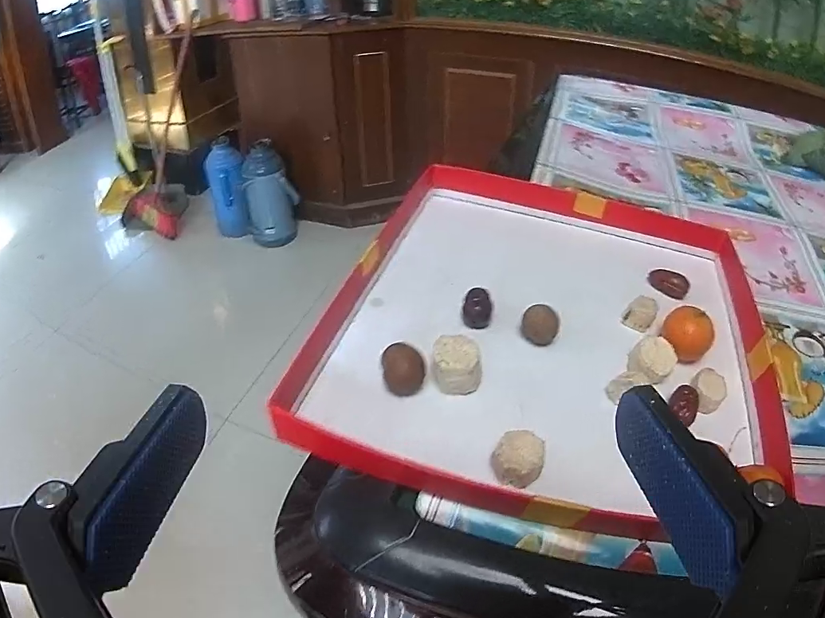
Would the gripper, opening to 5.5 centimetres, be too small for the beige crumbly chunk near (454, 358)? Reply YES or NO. NO
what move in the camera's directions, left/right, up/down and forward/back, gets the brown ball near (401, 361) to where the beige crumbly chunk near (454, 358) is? Right 2.6 centimetres; up 0.3 centimetres; back 0.4 centimetres
